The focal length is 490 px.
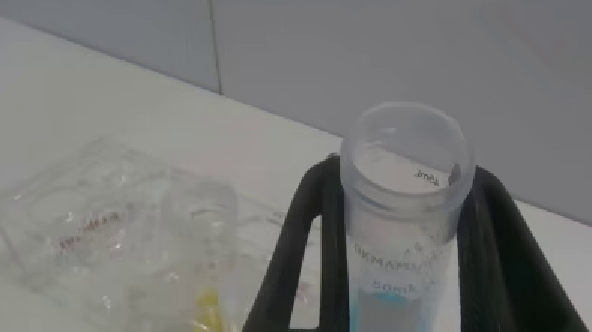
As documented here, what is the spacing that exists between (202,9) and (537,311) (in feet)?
1.49

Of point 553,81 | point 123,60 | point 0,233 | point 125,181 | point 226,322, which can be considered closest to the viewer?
point 226,322

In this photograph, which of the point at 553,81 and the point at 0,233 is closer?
the point at 553,81

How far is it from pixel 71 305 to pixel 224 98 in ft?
0.88

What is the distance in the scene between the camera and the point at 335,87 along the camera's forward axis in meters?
0.44

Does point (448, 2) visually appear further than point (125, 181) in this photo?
No

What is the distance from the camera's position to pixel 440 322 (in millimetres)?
297

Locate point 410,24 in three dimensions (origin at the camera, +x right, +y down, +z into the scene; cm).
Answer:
(8.8, -10.6, 36.8)

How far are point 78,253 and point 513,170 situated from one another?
1.075 feet

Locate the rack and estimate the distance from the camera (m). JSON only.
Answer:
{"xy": [122, 248], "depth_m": 0.330}

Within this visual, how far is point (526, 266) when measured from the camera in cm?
8.6

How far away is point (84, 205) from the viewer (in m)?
0.39

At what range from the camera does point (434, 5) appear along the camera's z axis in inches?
13.81

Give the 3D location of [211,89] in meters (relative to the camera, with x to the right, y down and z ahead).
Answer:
(-0.086, -0.079, 0.529)

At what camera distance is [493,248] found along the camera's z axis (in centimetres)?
9.2

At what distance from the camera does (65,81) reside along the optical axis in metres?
0.54

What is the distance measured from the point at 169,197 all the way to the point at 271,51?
0.17 meters

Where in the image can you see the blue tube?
[401, 254]

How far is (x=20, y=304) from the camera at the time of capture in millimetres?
317
